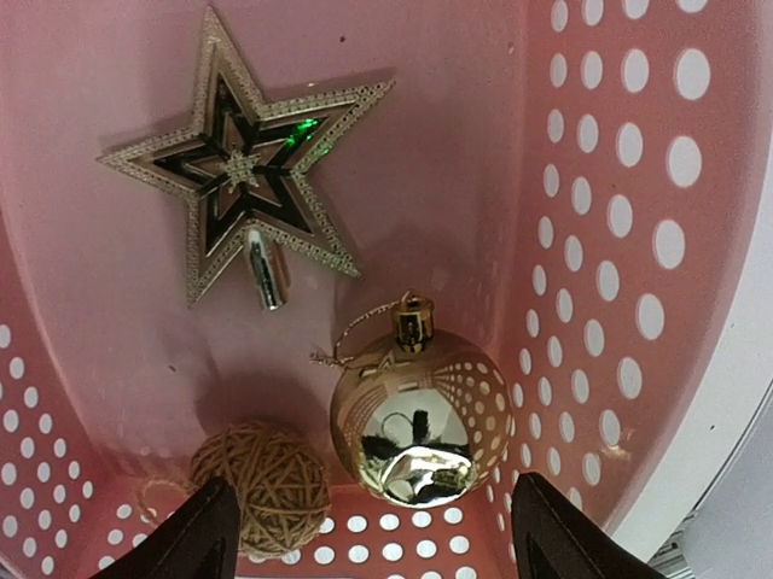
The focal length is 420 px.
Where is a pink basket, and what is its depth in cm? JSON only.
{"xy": [553, 175], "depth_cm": 10.1}
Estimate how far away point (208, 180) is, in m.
0.115
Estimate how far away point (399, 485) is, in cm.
10.6
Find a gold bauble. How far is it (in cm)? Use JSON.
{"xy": [419, 413], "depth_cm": 10.9}
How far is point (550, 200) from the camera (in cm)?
10.5
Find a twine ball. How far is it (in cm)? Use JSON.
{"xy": [278, 475], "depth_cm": 13.0}
